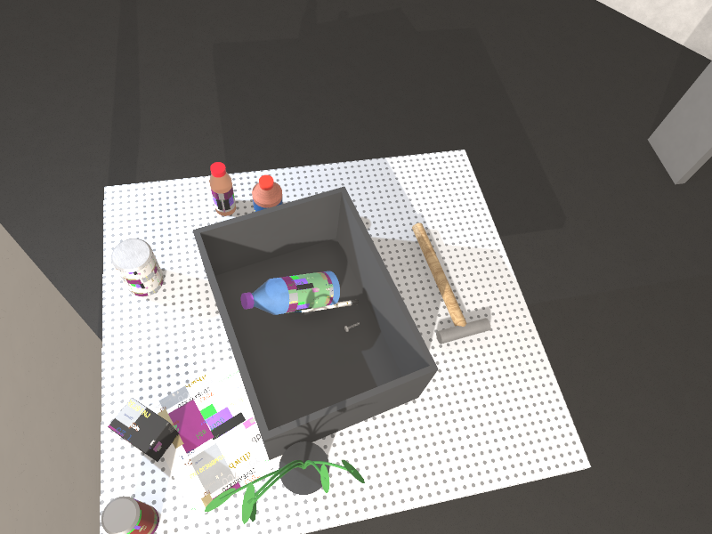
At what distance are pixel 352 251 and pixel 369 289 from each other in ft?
0.29

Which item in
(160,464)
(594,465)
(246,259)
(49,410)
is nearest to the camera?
(160,464)

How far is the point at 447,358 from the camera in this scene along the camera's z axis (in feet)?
3.54

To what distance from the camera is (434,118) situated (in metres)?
2.61

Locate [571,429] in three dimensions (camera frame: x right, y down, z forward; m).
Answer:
(0.415, 0.312, 1.031)

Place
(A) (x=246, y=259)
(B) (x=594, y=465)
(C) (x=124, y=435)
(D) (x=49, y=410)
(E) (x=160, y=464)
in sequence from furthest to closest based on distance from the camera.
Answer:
(B) (x=594, y=465) > (D) (x=49, y=410) > (A) (x=246, y=259) > (E) (x=160, y=464) > (C) (x=124, y=435)

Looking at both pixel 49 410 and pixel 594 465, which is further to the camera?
pixel 594 465

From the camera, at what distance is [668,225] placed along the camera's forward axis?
2.42 meters

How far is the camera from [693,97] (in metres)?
2.37

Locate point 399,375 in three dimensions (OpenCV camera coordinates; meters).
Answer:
(0.084, 0.211, 1.047)

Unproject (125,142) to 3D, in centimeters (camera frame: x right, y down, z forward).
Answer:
(-101.2, -54.6, 235.7)

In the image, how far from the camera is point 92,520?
5.145 ft

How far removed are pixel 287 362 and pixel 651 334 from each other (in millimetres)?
1714

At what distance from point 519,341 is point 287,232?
528 millimetres

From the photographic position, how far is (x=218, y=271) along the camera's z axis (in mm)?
1107

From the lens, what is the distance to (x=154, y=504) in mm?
900

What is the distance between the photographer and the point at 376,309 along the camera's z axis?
3.505ft

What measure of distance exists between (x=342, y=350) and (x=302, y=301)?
0.13m

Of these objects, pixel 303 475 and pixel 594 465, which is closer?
pixel 303 475

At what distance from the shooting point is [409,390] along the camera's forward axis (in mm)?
935

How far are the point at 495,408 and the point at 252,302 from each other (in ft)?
1.67

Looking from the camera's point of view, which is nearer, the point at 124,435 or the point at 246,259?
the point at 124,435

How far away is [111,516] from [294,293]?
0.45m
